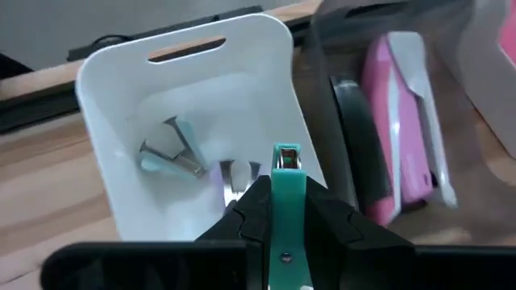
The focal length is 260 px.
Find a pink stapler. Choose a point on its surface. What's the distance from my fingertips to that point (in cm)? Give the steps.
Where the fingertips would meet: pixel (284, 193), depth ≈ 11.0 cm
Pink stapler: pixel (395, 71), depth ≈ 23.5 cm
Ahead = object depth − fingertip depth = 23.5 − 11.0 = 12.5 cm
Right of the fingertips ≈ 11.3 cm
Down from the fingertips ≈ -8.8 cm
Straight-line distance = √(ahead² + right² + down²) = √(12.5² + 11.3² + (-8.8)²) = 19.0 cm
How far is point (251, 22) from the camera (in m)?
0.178
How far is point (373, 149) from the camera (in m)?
0.209
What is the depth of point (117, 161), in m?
0.169
